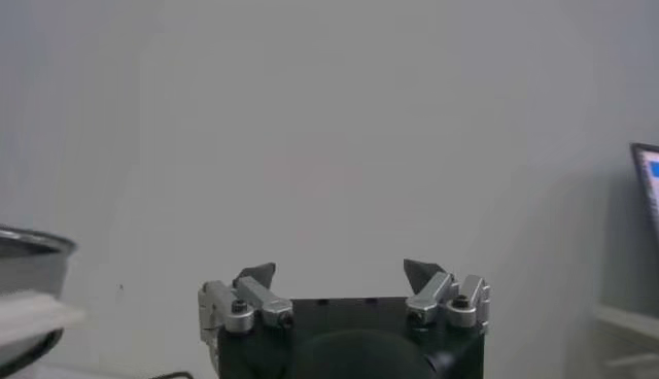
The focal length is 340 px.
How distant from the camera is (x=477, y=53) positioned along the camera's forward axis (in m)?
0.597

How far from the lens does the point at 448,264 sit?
556mm

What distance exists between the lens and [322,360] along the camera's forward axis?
0.118m

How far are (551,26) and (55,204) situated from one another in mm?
912

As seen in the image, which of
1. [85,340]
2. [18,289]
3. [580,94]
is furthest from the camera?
[580,94]

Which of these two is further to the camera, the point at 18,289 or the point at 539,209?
the point at 539,209

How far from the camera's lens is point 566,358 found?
54.7 cm

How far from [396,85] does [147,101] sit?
42.2cm

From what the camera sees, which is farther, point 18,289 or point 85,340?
point 85,340

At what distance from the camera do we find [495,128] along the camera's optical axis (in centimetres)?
58.4

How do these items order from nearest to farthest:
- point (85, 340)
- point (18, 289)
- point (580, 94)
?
1. point (18, 289)
2. point (85, 340)
3. point (580, 94)

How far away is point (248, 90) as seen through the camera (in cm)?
57.0

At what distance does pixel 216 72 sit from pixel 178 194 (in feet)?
0.701

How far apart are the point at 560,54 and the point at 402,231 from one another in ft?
1.426

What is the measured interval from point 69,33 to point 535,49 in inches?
32.12

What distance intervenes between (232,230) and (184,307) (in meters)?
0.140

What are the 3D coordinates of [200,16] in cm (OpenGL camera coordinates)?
(-22.6, 30.7, -57.9)

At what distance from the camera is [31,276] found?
0.224 metres

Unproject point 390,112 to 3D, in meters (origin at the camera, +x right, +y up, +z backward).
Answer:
(0.100, 0.140, -0.578)

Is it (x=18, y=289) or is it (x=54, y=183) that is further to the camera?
(x=54, y=183)

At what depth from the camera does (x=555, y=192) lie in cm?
57.7

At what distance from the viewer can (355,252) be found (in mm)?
552

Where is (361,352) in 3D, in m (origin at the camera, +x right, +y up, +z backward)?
(0.011, -0.056, -0.120)
